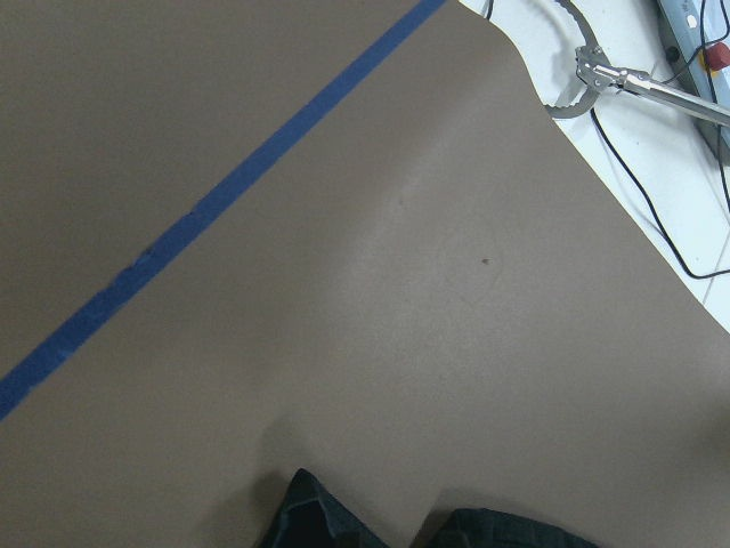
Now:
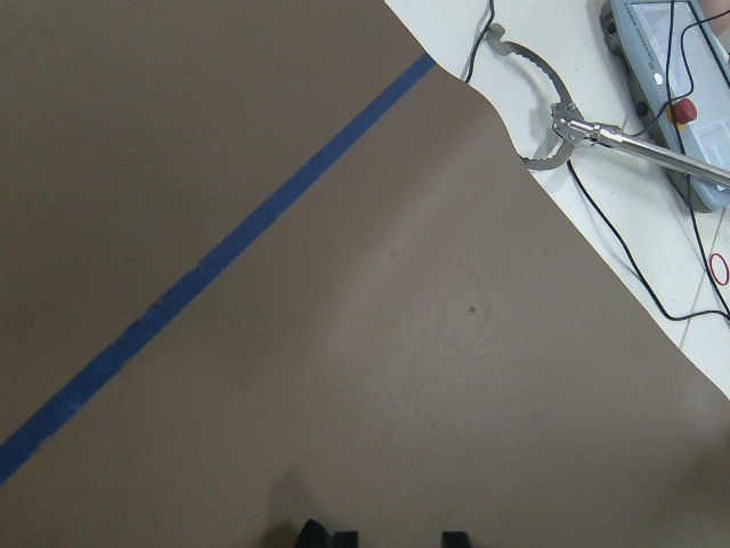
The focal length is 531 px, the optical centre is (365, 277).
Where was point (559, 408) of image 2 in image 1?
[574, 364]
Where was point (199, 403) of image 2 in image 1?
[195, 352]
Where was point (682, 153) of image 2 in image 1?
[714, 102]
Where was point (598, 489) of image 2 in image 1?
[611, 447]
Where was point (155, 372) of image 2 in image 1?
[149, 320]
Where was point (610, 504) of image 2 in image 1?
[624, 462]
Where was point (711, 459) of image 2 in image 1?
out of view
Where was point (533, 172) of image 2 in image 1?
[555, 120]
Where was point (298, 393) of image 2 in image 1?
[299, 344]
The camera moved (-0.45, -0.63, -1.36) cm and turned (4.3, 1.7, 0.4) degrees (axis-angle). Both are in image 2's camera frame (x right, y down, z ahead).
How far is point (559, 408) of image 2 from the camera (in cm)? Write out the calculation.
In image 1: (574, 364)
Lens distortion: small
Corrected for the turn = (574, 364) rotated by (-4.3, -1.7, -0.4) degrees = (560, 403)
Shift in y = 403 - 408 = -5 px, too small to triangulate
Depth by eye ~ 32.3 cm
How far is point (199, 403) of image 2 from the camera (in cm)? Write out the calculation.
In image 1: (195, 352)
Lens distortion: small
Corrected for the turn = (195, 352) rotated by (-4.3, -1.7, -0.4) degrees = (176, 395)
Shift in x = 176 - 199 = -23 px
Pixels from centre = 176 - 365 = -189 px
Depth = (focal length * move right - pixels from centre * move ahead) / shift = (531 * (-0.45) - (-189) * (-1.36)) / (-23) = (-238.95 - 257.04) / (-23) = -495.99 / (-23) = 21.6 cm
